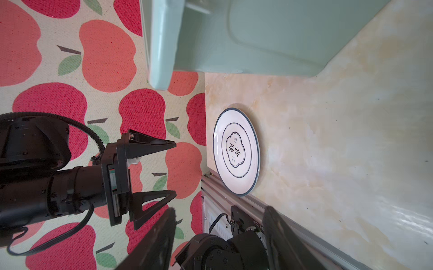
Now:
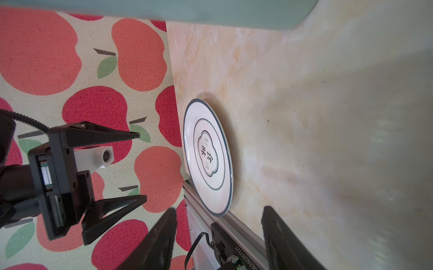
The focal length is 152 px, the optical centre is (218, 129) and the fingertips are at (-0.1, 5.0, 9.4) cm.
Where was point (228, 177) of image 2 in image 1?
[254, 167]
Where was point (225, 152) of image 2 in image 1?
[254, 148]
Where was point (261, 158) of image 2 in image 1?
[282, 152]
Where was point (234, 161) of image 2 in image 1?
[261, 155]
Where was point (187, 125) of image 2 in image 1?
[218, 127]
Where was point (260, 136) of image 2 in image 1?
[282, 138]
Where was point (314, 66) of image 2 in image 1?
[321, 99]
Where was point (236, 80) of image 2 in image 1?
[268, 99]
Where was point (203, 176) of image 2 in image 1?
[228, 167]
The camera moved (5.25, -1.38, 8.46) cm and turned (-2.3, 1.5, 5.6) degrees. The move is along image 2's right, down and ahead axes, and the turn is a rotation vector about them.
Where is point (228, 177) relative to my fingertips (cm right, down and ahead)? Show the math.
Match in image 1: (254, 167)
Lens distortion: small
Without the rotation = (254, 167) rotated by (2.3, -1.5, -5.6) degrees = (253, 157)
Disparity in x = 253 - 228 = 25 px
Pixels from centre = 253 - 218 = 35 px
Depth = (focal length * move right - pixels from centre * move ahead) / disparity = (152 * 5.25 - 35 * 8.46) / 25 = (798 - 296.1) / 25 = 501.9 / 25 = 20.1 cm
Right of the camera ~ 1.4 cm
Down from the camera ~ 6.0 cm
Offset = (right, down, depth) - fingertips = (1.4, 6.0, 20.1) - (-0.1, 5.0, 9.4) = (1.5, 1.0, 10.7) cm
Between the fingers? no
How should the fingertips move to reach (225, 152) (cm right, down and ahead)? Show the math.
Match in image 1: (254, 148)
Lens distortion: small
Without the rotation = (254, 148) rotated by (2.3, -1.5, -5.6) degrees = (251, 138)
Disparity in x = 251 - 225 = 26 px
Pixels from centre = 251 - 218 = 33 px
Depth = (focal length * move right - pixels from centre * move ahead) / disparity = (152 * 5.25 - 33 * 8.46) / 26 = (798 - 279.18) / 26 = 518.82 / 26 = 20.0 cm
Right of the camera ~ 0.9 cm
Down from the camera ~ 2.8 cm
Offset = (right, down, depth) - fingertips = (0.9, 2.8, 20.0) - (-0.1, 5.0, 9.4) = (1.0, -2.2, 10.6) cm
Between the fingers? no
